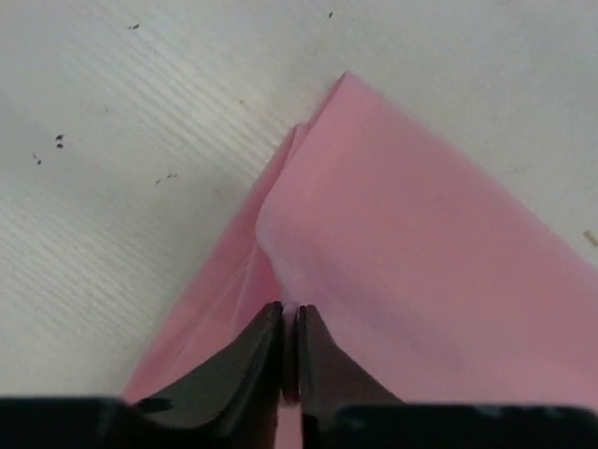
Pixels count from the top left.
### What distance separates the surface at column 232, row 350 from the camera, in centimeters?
10.1 centimeters

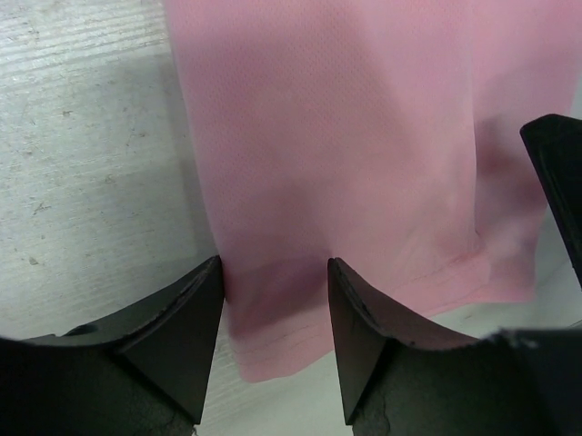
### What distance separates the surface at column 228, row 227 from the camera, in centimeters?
14.5 centimeters

